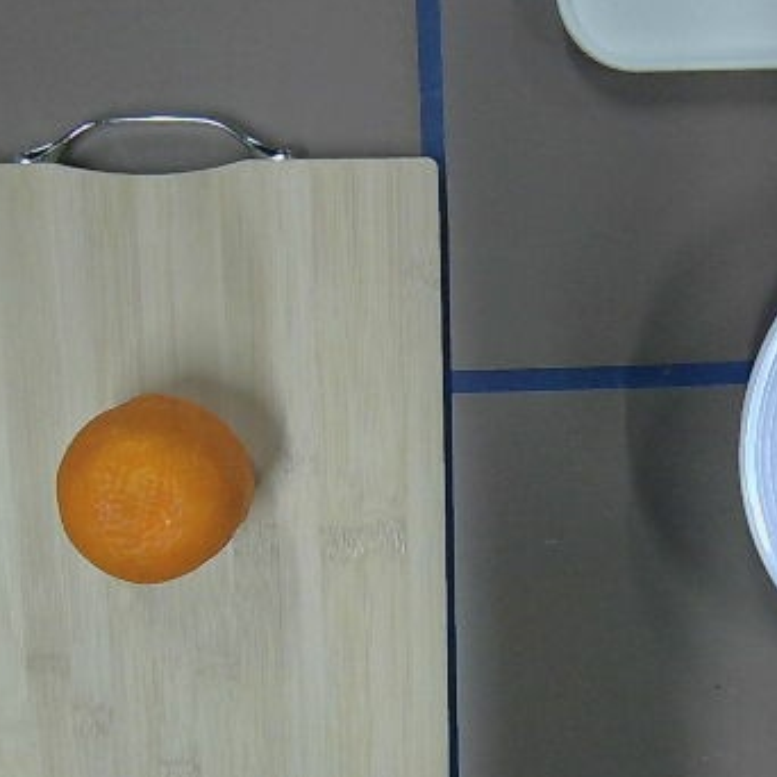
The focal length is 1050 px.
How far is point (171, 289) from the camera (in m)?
0.443
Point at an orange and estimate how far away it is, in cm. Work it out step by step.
Position in the image: (155, 473)
Edge pixels: (71, 542), (232, 434)
Apparent span = √((232 - 71)² + (542 - 434)²) = 194 px
True span ≈ 7.3 cm
Depth = focal length · true span / apparent span = 1050 · 7.3 / 194 = 39.5 cm
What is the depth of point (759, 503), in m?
0.444
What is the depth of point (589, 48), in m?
0.432
